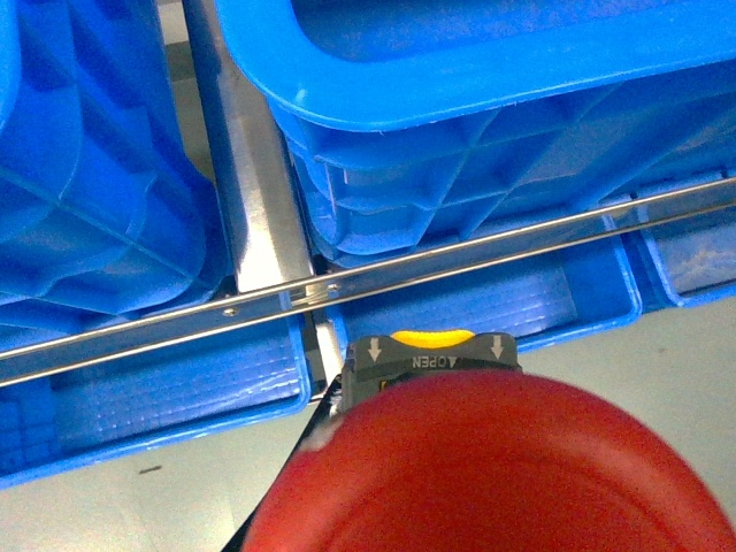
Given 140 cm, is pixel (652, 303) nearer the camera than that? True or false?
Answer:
true
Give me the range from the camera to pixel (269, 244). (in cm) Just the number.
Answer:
23.4
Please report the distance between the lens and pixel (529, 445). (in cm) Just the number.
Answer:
6.5
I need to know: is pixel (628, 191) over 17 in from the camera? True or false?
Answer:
false
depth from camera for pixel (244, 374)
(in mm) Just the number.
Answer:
732
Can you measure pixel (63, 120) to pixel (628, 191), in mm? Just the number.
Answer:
247
